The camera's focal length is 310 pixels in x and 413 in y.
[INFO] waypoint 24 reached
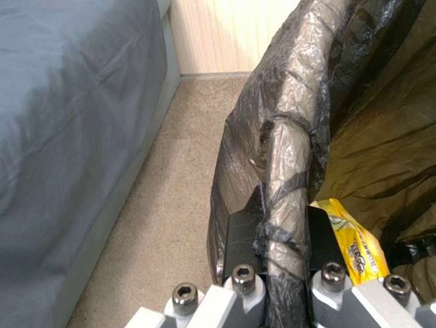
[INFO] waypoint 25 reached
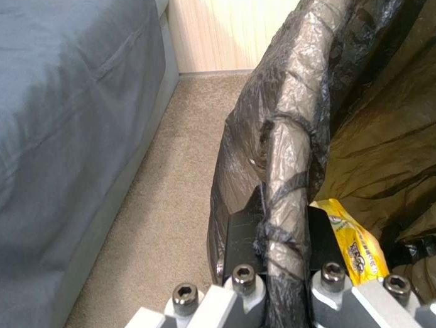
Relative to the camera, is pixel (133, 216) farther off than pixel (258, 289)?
yes
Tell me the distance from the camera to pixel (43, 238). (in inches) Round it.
18 inches
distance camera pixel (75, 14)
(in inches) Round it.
23 inches
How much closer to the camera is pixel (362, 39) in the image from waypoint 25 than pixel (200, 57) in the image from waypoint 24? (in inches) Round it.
33 inches
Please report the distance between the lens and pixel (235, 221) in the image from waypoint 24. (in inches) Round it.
5 inches
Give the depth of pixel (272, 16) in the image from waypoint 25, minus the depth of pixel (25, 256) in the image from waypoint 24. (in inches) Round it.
18 inches
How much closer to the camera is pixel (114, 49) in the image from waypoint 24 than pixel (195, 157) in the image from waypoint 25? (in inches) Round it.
7 inches
